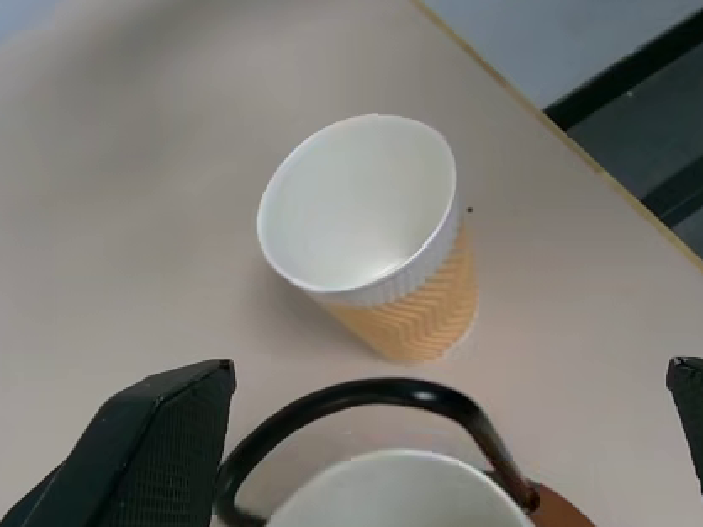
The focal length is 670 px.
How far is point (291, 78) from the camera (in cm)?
38.6
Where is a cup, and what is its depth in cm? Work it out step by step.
Position in the image: (362, 218)
Edges: (342, 121), (385, 356)
Size in pixels = sqrt((385 - 342)**2 + (356 - 121)**2) = 239 px
Physical size ~ 9.5 cm
Depth = focal length * physical size / size in pixels = 670 * 9.5 / 239 = 26.6 cm
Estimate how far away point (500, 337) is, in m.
0.28
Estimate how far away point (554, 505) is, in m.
0.23
